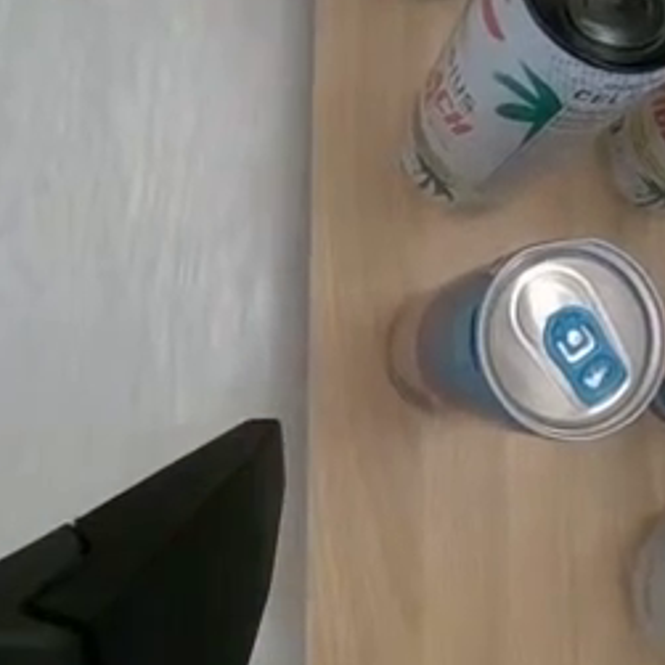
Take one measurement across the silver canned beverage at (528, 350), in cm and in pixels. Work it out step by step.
True span ≈ 4.7 cm
Edges: (528, 247), (528, 430)
Span in pixels = 430 - 247 = 183 px
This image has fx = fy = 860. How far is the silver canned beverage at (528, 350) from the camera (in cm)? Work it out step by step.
Depth = focal length × true span / span in pixels = 860 × 4.7 / 183 = 22.1 cm
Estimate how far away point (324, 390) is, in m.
0.34
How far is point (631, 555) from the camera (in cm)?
36.0
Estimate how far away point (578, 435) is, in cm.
21.9
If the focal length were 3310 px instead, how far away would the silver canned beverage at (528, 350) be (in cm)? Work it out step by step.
Depth = focal length × true span / span in pixels = 3310 × 4.7 / 183 = 85.0 cm
